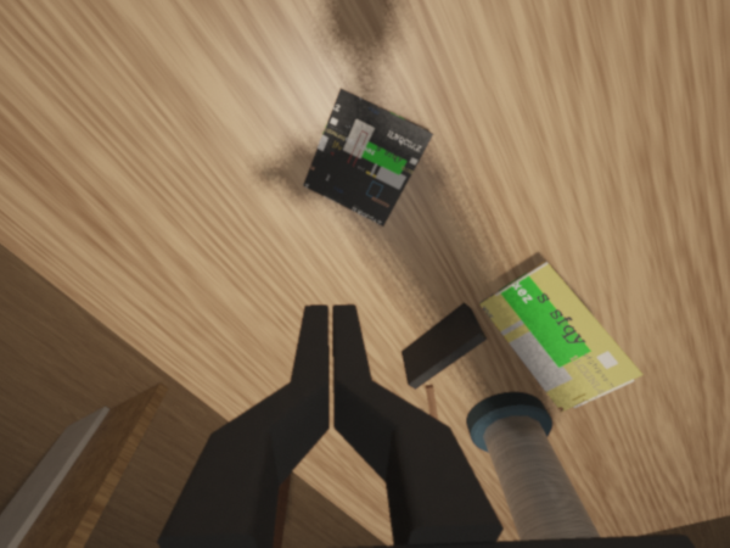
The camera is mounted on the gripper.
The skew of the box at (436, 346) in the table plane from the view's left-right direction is 48 deg.
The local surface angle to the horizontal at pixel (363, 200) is 13 deg.
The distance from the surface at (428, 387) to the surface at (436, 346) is 3 in.
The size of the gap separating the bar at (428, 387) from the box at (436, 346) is 2 in.
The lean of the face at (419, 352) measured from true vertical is 0 deg.
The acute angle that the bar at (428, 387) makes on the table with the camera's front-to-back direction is 7 deg.
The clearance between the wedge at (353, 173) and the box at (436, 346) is 5 in.
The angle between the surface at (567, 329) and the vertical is 51 deg.
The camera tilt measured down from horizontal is 57 deg.
